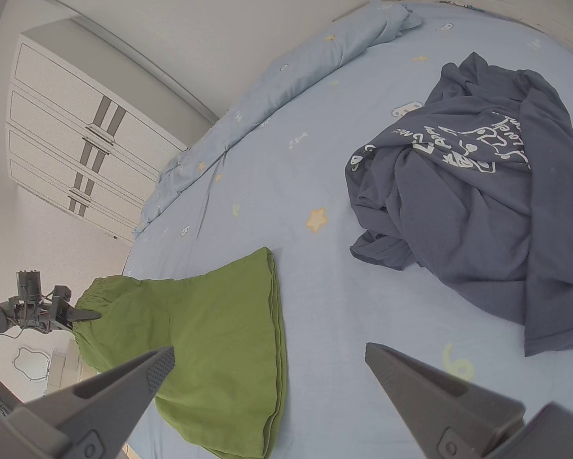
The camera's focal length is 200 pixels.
**Question:** How far off is the surface at <246, 97> from the surface at <426, 95>? Reply in plain English.
**Answer:** Just about 59.8 centimetres.

**Question:** What distance is the surface at <256, 61> from the camera at? Reply in plain English.
**Answer:** Roughly 124.0 centimetres.

**Question:** is the surface at <426, 95> nearer to camera compared to the surface at <346, 299>
(yes/no)
**Answer:** No.

**Question:** distance from camera to the surface at <246, 97>? Reply in plain English.
**Answer:** Depth: 66.4 centimetres.

**Question:** Estimate the camera's range to the surface at <113, 183>. Reply in plain English.
**Answer:** Estimated at 133.0 centimetres.

